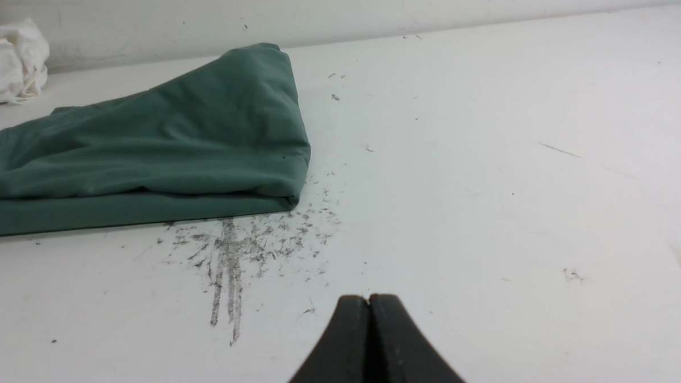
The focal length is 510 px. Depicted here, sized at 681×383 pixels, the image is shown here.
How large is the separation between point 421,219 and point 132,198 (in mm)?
224

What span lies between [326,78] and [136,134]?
0.252 meters

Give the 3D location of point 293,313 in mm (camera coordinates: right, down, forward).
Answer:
(-28, 74, 313)

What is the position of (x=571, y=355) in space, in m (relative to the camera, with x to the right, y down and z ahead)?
(0.119, 0.085, 0.264)

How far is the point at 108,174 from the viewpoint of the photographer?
1.374ft

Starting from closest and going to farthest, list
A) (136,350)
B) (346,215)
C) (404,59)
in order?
(136,350)
(346,215)
(404,59)

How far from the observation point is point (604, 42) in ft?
2.021

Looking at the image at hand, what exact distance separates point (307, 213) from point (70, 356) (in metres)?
0.181

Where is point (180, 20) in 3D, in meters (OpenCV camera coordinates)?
(-0.225, -0.241, 0.740)

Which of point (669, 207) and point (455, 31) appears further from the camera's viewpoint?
point (455, 31)

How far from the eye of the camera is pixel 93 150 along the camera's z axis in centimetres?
44.4

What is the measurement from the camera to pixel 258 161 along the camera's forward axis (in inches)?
17.47

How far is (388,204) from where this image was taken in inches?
15.55

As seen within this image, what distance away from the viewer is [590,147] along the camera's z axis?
0.427 metres

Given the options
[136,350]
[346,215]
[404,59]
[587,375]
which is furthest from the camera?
[404,59]

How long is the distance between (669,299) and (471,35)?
19.29 inches

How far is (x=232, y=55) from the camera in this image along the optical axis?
1.548 ft

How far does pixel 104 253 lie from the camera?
389 mm

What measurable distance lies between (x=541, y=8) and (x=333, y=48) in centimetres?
29.3

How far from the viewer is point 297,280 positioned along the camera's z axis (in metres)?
0.337

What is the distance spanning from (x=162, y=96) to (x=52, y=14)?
1.348 feet

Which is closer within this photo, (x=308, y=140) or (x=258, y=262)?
(x=258, y=262)
